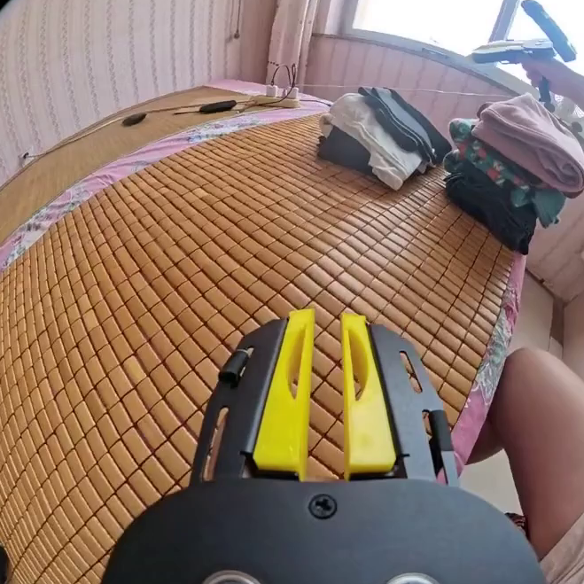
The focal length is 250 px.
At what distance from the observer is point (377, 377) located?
0.269 feet

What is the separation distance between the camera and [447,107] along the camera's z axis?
1022mm

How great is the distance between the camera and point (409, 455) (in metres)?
0.055

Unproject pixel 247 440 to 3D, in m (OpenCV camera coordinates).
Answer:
(-0.014, 0.043, 0.064)

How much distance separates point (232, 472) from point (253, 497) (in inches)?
0.50

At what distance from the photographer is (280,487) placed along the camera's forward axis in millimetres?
47

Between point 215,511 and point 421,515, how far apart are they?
0.047 metres

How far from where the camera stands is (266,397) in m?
0.078

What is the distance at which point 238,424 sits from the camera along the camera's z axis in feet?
0.229

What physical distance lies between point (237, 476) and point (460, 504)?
5.7 centimetres

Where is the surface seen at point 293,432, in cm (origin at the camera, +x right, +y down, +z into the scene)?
(-0.1, 4.1, 6.7)

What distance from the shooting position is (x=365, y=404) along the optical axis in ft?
0.237

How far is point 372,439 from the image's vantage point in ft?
0.200

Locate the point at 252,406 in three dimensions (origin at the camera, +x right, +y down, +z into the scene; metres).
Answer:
(-0.014, 0.036, 0.075)

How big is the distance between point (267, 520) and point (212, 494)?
0.049 ft

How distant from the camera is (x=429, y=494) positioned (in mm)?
39
